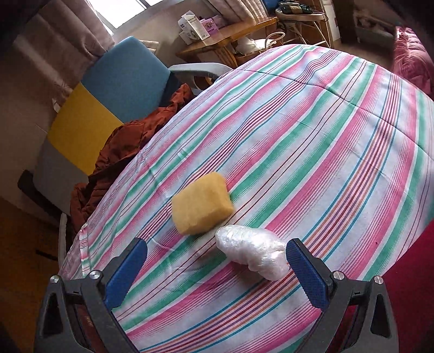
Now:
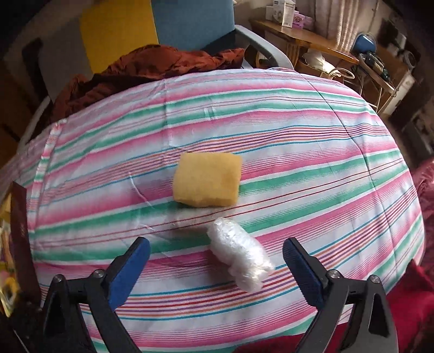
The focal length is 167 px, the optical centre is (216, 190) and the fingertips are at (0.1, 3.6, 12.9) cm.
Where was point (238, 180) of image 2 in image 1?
[221, 190]
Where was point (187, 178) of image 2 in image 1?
[181, 213]
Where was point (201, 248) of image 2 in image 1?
[225, 262]
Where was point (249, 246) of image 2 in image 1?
[250, 237]
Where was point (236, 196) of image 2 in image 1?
[229, 204]
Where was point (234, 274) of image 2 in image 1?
[253, 269]
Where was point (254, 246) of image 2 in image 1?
[255, 235]
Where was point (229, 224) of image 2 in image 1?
[226, 228]
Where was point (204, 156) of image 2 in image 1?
[187, 189]
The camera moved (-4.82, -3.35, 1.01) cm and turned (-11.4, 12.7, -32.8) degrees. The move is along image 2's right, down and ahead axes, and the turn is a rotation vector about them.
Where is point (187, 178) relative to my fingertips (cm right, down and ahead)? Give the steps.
In image 1: (181, 213)
Lens distortion: small
Corrected for the turn = (181, 213) rotated by (11.4, -12.7, 32.8) degrees = (143, 146)
Shift in x = 143 - 187 = -44 px
Pixels from centre = 143 - 216 = -73 px
Depth = (focal length * move right - pixels from centre * move ahead) / shift = (167 * (-4.82) - (-73) * 1.01) / (-44) = (-804.94 - (-73.73)) / (-44) = -731.21 / (-44) = 16.6 cm
Right of the camera = (x - centre x) * depth / focal length = (187 - 216) * 16.6 / 167 = -2.9 cm
Down from the camera = (y - centre y) * depth / focal length = (178 - 190) * 16.6 / 167 = -1.2 cm
From the fingertips = (right, down, depth) - fingertips = (-2.9, -1.2, 16.6) - (0.1, 3.6, 12.9) = (-3.0, -4.8, 3.7) cm
Between the fingers? no
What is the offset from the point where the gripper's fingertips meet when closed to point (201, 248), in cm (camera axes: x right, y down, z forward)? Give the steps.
In image 1: (225, 262)
Lens distortion: small
Corrected for the turn = (225, 262) rotated by (11.4, -12.7, 32.8) degrees = (159, 212)
Shift in x = 159 - 201 = -42 px
Pixels from centre = 159 - 216 = -57 px
Depth = (focal length * move right - pixels from centre * move ahead) / shift = (167 * (-4.82) - (-57) * 1.01) / (-42) = (-804.94 - (-57.57)) / (-42) = -747.37 / (-42) = 17.8 cm
Right of the camera: about -1.6 cm
Down from the camera: about 6.5 cm
From the fingertips = (right, down, depth) - fingertips = (-1.6, 6.5, 17.8) - (0.1, 3.6, 12.9) = (-1.7, 2.9, 4.9) cm
Between the fingers? no
